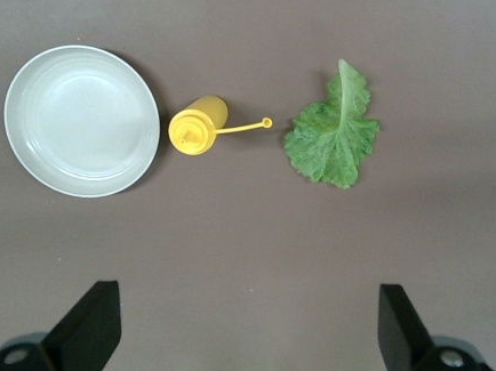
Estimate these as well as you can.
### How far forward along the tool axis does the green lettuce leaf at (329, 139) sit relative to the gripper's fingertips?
41.6 cm

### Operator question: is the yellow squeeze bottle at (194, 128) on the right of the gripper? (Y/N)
N

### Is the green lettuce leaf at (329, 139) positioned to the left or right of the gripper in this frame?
right

